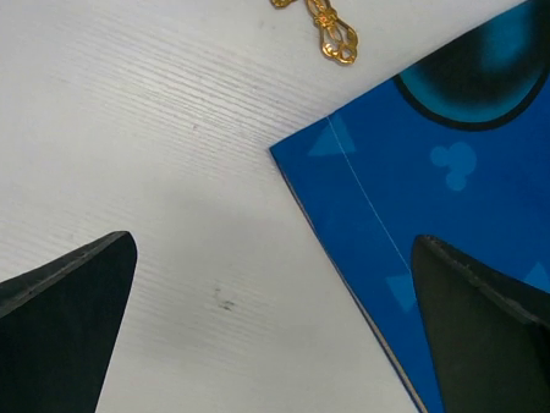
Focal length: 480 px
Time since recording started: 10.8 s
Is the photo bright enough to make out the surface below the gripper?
Yes, the light is fairly even and the pale surface is easy to see.

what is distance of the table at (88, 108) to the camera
Around 29.9 cm.

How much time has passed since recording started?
10.8 seconds have passed since recording started.

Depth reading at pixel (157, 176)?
The depth is 30.8 cm.

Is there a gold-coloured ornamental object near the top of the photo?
Yes, there is.

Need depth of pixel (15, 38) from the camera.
Approximately 28.9 cm.

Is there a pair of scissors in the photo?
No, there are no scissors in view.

